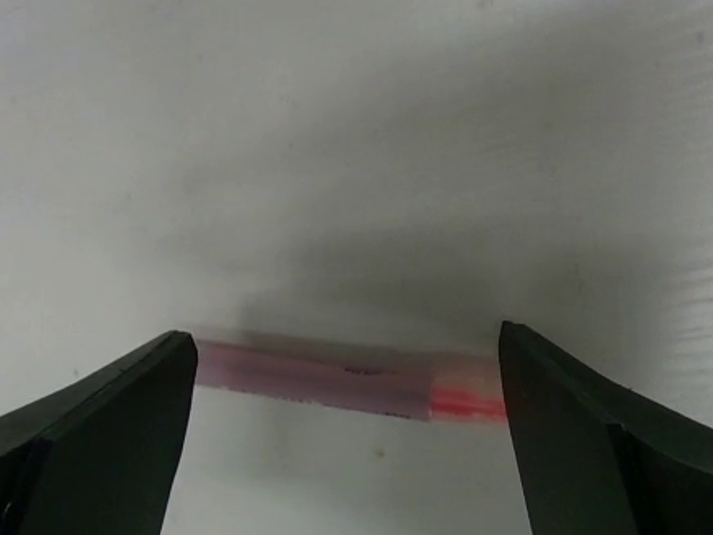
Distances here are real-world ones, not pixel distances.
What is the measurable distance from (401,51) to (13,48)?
104mm

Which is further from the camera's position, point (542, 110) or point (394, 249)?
point (394, 249)

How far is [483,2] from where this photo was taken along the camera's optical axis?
12.6cm

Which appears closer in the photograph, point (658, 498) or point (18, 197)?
point (658, 498)

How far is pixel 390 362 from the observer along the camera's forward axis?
0.167 m

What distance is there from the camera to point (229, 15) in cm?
14.5

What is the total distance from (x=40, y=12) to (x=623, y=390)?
0.521ft

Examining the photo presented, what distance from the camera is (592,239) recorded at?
0.138m

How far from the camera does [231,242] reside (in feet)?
0.555

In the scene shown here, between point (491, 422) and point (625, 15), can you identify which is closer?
point (625, 15)

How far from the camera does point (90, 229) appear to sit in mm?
184

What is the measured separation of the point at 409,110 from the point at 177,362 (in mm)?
73

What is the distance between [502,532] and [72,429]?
0.422ft

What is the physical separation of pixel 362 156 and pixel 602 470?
0.288 ft

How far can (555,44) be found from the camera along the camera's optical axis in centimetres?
12.5

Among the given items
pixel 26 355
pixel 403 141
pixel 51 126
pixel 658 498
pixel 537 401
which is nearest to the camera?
pixel 658 498

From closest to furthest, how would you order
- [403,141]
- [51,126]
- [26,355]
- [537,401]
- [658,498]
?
[658,498] < [537,401] < [403,141] < [51,126] < [26,355]

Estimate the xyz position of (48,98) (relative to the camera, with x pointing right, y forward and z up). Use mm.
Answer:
(-81, 170, 44)

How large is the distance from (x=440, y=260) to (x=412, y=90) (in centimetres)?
4.0

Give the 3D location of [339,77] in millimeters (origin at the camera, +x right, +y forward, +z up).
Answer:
(-4, 142, 42)

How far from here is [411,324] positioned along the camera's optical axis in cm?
16.1

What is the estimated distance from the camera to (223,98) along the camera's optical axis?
0.154 metres

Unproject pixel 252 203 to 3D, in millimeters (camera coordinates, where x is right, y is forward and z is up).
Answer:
(-26, 162, 16)
